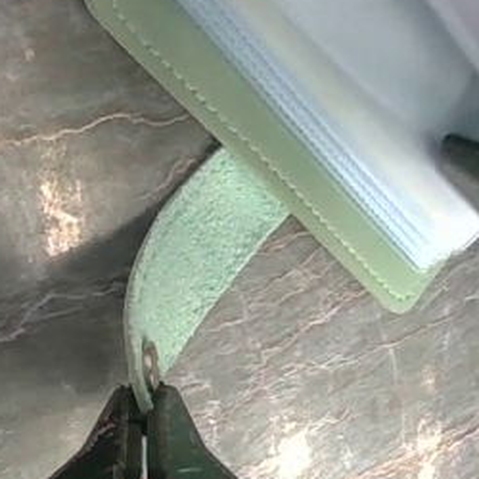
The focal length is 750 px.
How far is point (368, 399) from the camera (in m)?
0.190
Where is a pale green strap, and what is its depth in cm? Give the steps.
Position in the image: (223, 213)
Edge pixels: (127, 348), (254, 170)
Apparent size = sqrt((254 - 127)**2 + (348 - 170)**2) = 219 px
Real size ~ 4.3 cm
Distance from the camera = focal length * real size / apparent size = 750 * 4.3 / 219 = 14.7 cm
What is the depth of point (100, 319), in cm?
14.8
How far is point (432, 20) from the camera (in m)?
0.134
